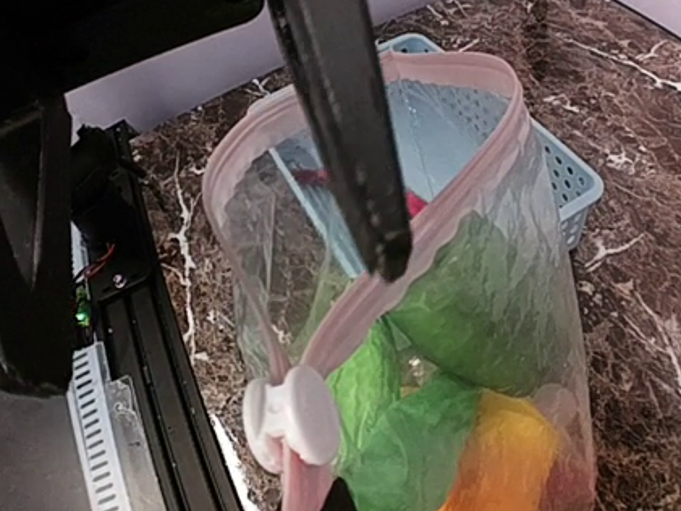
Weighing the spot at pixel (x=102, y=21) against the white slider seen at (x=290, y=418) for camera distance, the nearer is the white slider seen at (x=290, y=418).
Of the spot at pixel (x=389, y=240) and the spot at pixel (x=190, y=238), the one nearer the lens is the spot at pixel (x=389, y=240).
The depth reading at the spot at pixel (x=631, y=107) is 0.55 meters.
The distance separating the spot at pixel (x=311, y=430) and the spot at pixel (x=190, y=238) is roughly 0.51 meters.
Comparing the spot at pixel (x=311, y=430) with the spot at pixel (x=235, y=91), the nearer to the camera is the spot at pixel (x=311, y=430).
